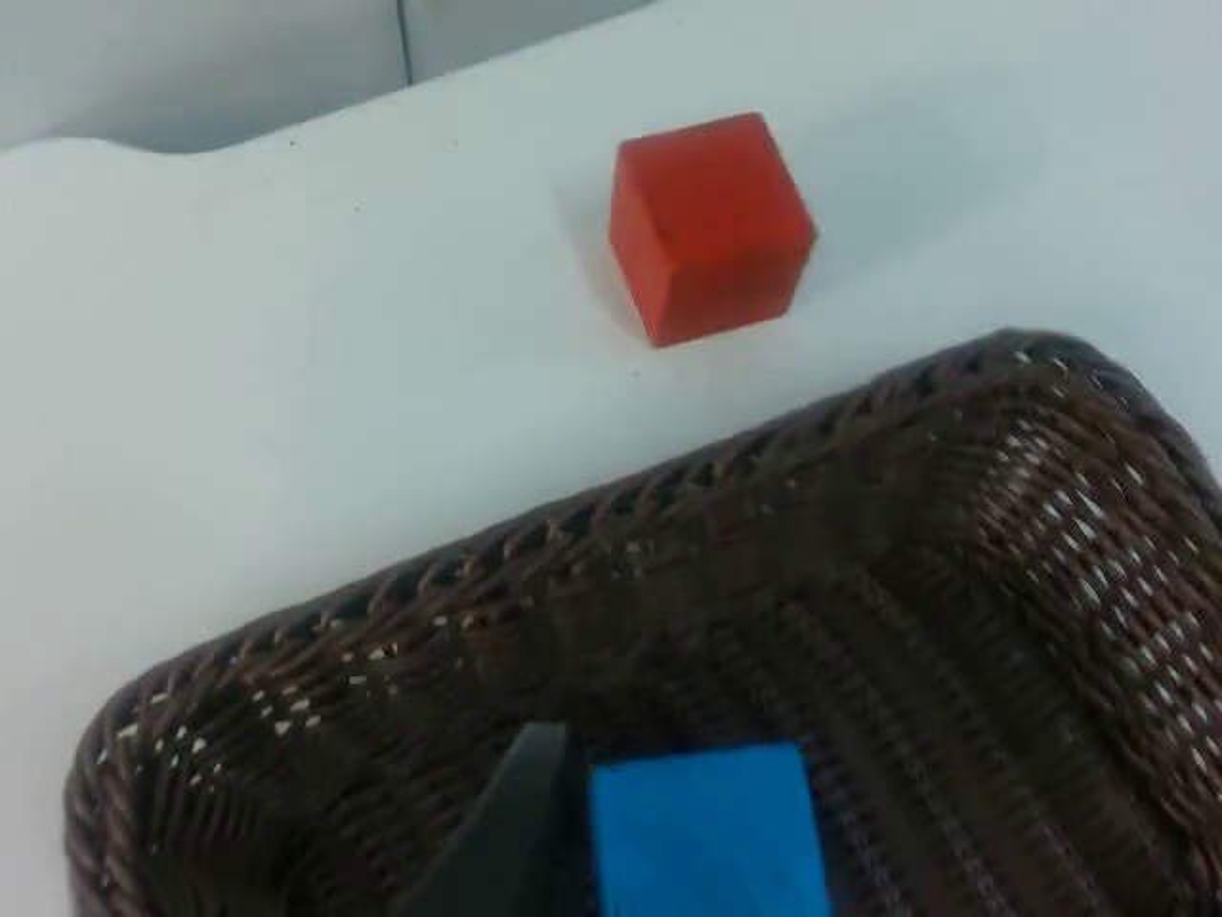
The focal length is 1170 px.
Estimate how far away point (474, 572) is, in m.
0.284
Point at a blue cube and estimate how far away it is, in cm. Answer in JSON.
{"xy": [707, 837], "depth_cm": 26.5}
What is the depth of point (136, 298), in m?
0.388
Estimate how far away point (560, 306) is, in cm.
39.7
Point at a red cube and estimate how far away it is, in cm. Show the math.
Pixel: (711, 226)
Edges: (684, 129), (737, 327)
Size in pixels = √((737 − 684)² + (327 − 129)²) = 205 px
Actual size ≈ 6.6 cm
Distance = focal length × actual size ÷ size in pixels = 1170 × 6.6 ÷ 205 = 37.7 cm
